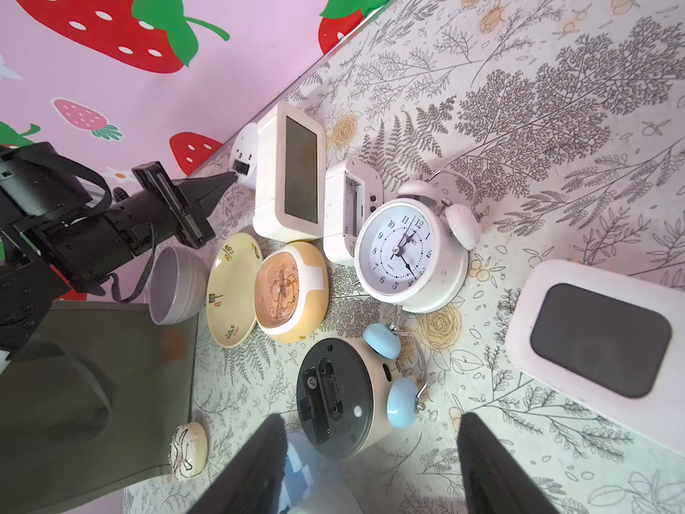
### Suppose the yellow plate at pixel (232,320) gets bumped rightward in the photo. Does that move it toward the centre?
Yes.

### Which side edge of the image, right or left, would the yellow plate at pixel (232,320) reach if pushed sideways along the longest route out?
Right.

